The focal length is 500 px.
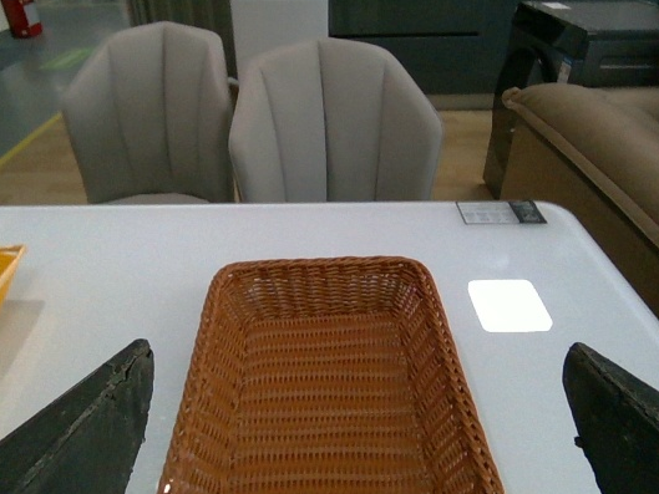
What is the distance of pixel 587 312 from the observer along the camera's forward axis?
632mm

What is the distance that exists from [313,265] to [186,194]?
0.98 metres

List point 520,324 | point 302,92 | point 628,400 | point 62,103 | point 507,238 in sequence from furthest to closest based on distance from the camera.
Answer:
point 62,103 > point 302,92 > point 507,238 > point 520,324 > point 628,400

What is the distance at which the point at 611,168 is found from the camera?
1.14 m

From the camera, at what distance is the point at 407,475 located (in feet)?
1.38

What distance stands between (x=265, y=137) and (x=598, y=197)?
796 mm

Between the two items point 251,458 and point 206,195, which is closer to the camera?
point 251,458

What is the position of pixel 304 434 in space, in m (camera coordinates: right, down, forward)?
(-0.023, 0.171, 0.451)

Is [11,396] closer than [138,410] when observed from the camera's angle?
No

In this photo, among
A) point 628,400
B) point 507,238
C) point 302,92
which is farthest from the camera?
point 302,92

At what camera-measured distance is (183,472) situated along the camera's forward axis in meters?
0.37

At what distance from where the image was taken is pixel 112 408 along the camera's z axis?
0.265 ft

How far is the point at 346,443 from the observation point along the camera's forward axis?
0.45m

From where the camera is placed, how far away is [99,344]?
56.2 cm

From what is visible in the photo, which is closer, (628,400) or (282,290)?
(628,400)

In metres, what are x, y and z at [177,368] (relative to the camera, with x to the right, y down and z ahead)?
(-0.162, 0.130, 0.525)

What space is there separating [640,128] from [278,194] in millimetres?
884

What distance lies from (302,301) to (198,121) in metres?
0.89

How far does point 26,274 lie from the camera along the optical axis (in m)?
0.66

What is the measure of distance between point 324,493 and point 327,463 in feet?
0.09

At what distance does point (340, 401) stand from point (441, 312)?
5.24 inches

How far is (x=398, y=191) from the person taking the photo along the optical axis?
110.1cm

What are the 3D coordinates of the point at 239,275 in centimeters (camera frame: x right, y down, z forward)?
(-10.2, 3.3, 56.3)
